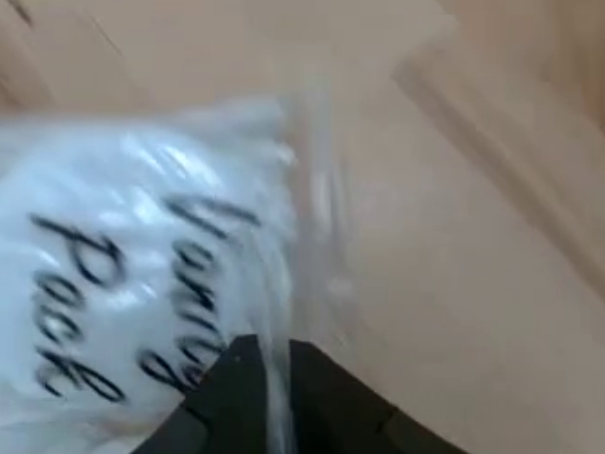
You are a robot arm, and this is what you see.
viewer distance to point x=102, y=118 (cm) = 14.4
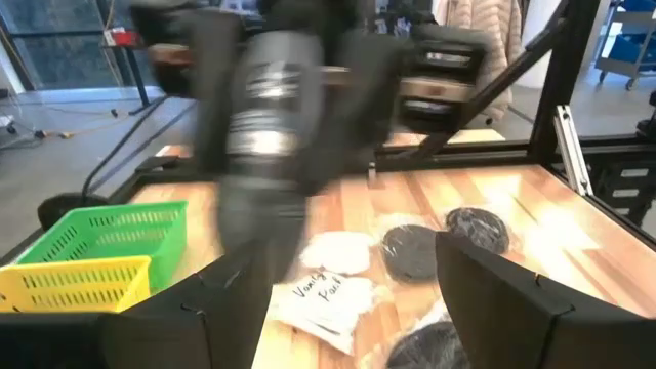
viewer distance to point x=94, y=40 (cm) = 415.7
